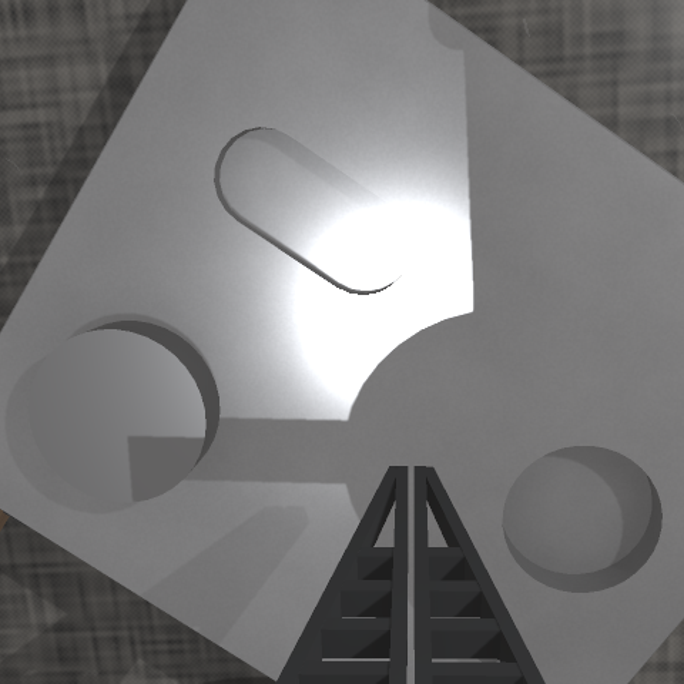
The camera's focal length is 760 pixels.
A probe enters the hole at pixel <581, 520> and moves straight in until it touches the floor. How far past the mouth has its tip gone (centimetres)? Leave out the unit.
1.0
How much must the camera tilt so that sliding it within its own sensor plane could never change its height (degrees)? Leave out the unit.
14
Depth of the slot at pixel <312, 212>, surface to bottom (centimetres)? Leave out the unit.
0.5
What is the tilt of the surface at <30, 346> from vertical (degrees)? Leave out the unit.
90
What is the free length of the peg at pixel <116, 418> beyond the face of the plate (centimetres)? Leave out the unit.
1.2
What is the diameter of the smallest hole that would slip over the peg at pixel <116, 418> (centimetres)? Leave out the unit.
4.3
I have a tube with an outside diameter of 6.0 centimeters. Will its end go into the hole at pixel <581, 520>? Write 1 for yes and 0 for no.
0
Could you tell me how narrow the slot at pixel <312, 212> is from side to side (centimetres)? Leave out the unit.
2.4
